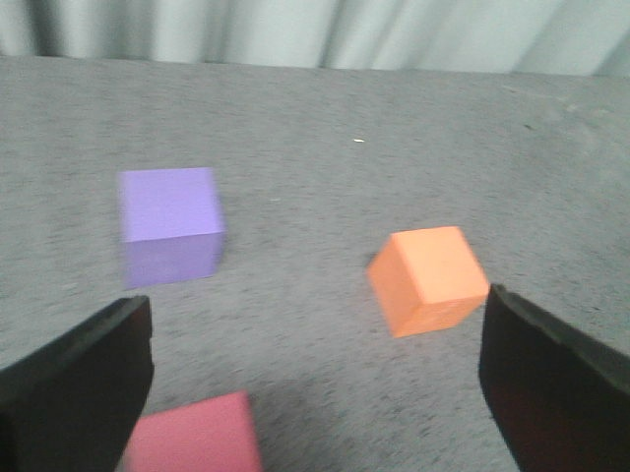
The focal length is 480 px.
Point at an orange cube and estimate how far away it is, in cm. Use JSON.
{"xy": [427, 277], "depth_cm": 35.2}
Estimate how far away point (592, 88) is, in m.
0.74
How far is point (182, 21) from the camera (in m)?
0.49
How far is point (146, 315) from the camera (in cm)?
9.9
